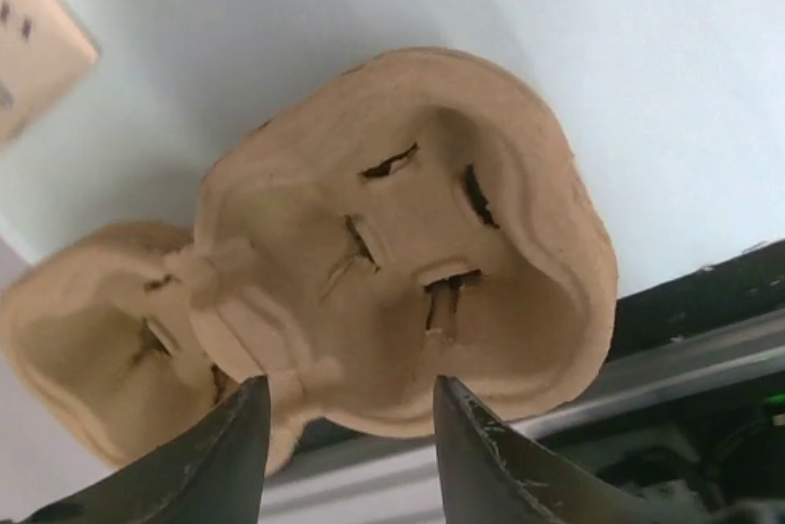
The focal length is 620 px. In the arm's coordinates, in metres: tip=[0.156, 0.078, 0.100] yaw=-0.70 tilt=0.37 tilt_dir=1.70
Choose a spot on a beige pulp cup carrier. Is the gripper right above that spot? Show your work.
Beige pulp cup carrier: at (402, 231)
Spot straight below the gripper: (408, 229)
Offset right in the image ~ -0.002 m
Offset up in the image ~ -0.002 m
Image right, in the arm's axes = (cos(yaw), sin(yaw)) = (cos(-0.70), sin(-0.70)) = (0.765, -0.644)
Image up, in the arm's axes = (-sin(yaw), cos(yaw)) = (0.644, 0.765)
Move = offset right * image right + offset up * image up = -0.002 * (0.765, -0.644) + (-0.002) * (0.644, 0.765) = (-0.003, 0.000) m
Goal = tip + move = (0.156, 0.078) + (-0.003, 0.000) = (0.153, 0.078) m
Length of the move = sqrt((-0.003)**2 + 0.000**2) = 0.003 m
Lined up (within 0.02 m)? 0.003 < 0.02, so yes
